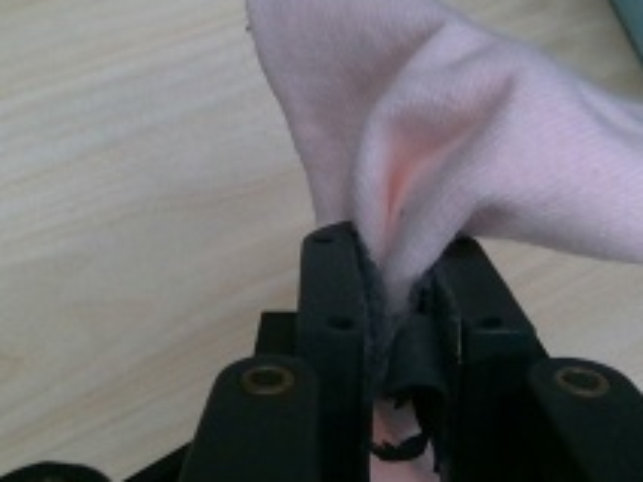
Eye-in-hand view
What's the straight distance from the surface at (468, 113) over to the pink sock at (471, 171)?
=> approx. 0.012 m
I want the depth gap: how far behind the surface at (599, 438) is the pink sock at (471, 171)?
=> approx. 0.033 m
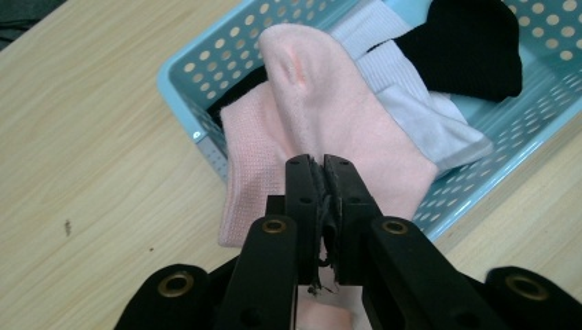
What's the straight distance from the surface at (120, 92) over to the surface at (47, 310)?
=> approx. 0.219 m
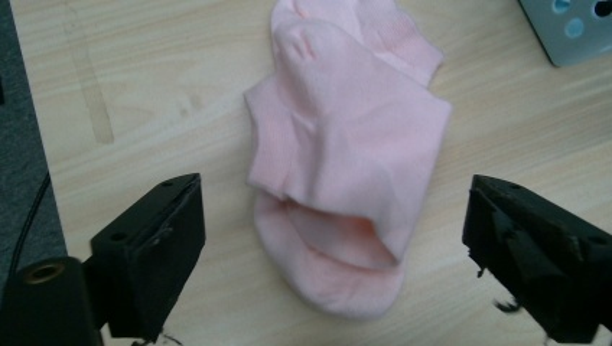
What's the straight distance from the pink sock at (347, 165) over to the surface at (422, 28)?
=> approx. 0.111 m
